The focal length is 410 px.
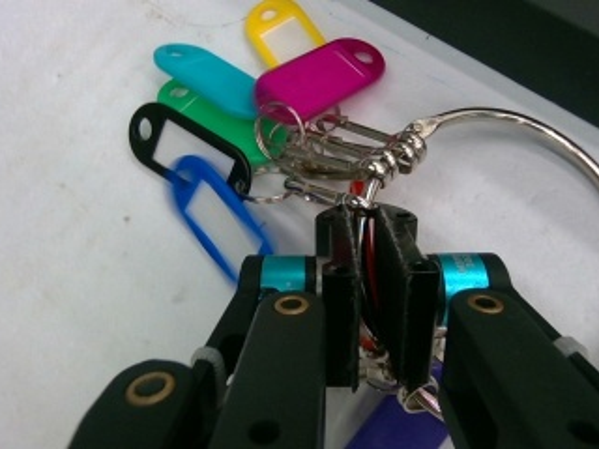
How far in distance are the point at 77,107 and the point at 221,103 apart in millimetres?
55

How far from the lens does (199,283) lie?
127 mm

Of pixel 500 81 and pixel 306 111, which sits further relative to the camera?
pixel 500 81

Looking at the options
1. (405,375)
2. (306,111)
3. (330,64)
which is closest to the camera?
(405,375)

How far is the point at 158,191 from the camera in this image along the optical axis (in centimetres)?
13.7

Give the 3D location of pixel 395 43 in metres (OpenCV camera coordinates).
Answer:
(0.034, -0.064, 0.142)

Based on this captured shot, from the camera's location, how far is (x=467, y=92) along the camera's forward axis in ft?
0.439

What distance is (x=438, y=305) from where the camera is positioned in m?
0.076

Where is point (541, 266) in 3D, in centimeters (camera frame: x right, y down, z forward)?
(7.2, 1.2, 11.6)

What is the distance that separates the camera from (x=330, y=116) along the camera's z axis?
0.116 m

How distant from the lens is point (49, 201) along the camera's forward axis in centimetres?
14.1

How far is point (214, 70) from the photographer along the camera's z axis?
14.2cm

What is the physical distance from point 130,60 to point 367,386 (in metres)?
0.138

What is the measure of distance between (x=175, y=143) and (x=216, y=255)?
43 millimetres

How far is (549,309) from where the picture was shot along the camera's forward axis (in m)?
0.113

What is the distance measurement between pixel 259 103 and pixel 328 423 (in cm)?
9.2

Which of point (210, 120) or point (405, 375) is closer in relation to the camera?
point (405, 375)

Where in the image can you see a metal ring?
(579, 176)
